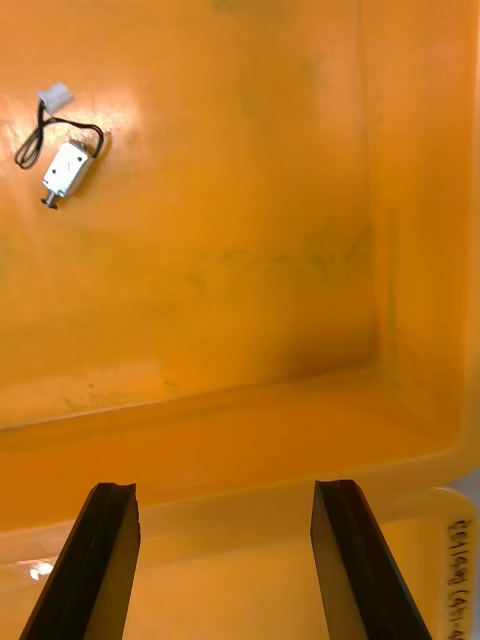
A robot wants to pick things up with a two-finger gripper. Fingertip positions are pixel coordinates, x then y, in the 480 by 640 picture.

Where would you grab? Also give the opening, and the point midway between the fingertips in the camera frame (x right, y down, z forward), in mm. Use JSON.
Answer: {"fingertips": [[32, 149], [102, 203]], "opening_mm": 34, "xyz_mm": [-68, -55, 163]}

